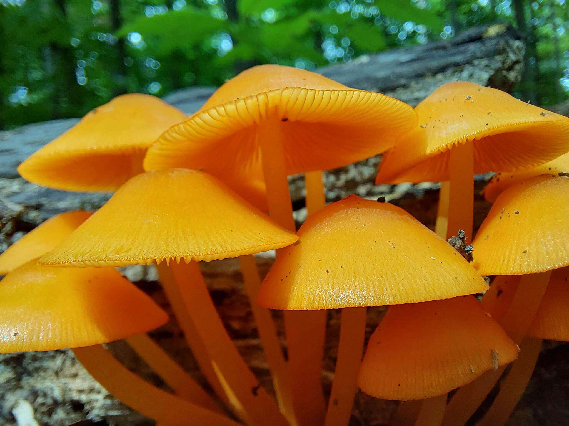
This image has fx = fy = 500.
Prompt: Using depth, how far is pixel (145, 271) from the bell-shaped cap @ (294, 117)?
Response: Looks like 0.042 m.

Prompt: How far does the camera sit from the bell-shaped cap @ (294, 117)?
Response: About 0.069 m.

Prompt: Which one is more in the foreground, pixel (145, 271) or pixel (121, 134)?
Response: That would be pixel (121, 134).

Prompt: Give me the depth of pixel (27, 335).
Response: Pixel (27, 335) sits about 0.057 m away.

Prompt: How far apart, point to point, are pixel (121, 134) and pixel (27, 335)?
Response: They're about 0.029 m apart.

